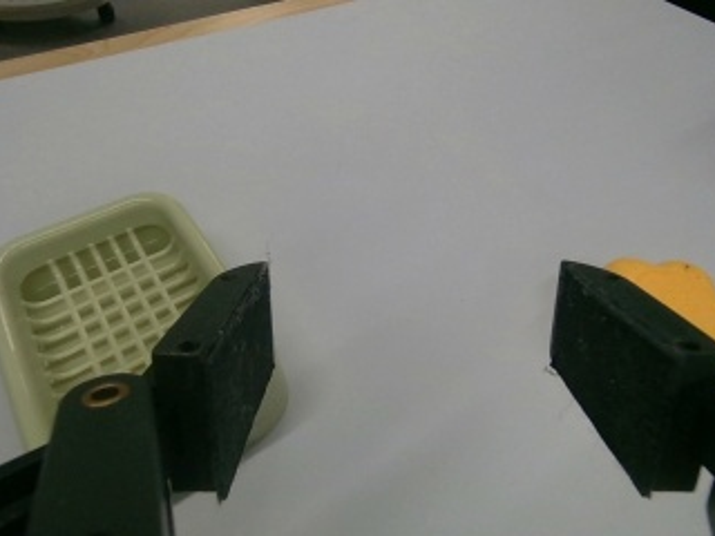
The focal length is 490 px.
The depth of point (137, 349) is 194 mm.
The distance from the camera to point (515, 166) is 301 mm.
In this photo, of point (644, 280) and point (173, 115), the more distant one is point (173, 115).
